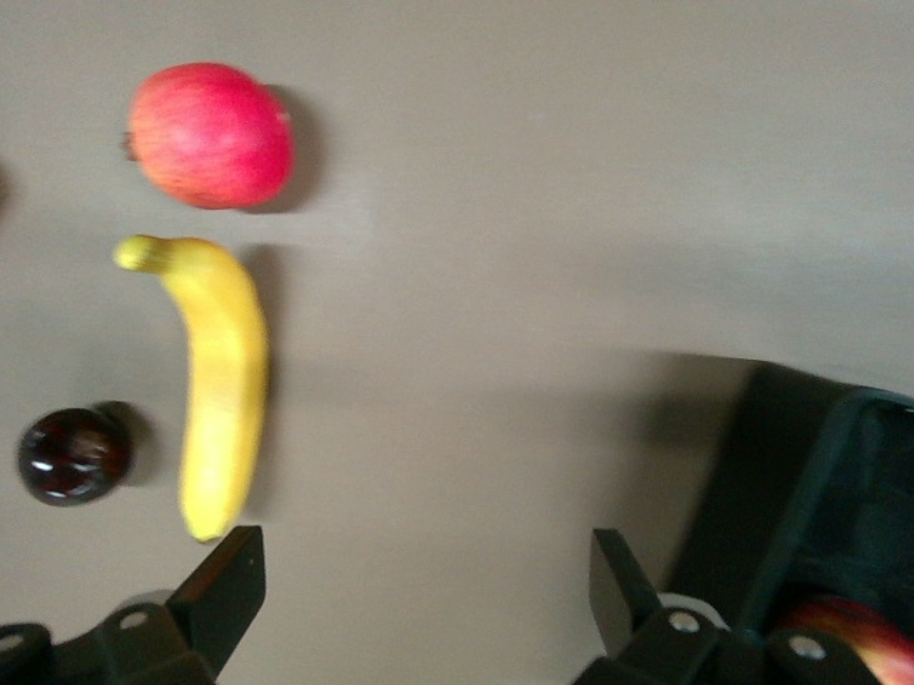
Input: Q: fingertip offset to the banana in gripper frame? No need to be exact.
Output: left 131 mm, up 25 mm, forward 163 mm
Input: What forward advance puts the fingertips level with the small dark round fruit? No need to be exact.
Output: 161 mm
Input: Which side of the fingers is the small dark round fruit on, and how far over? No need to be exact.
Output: left 222 mm
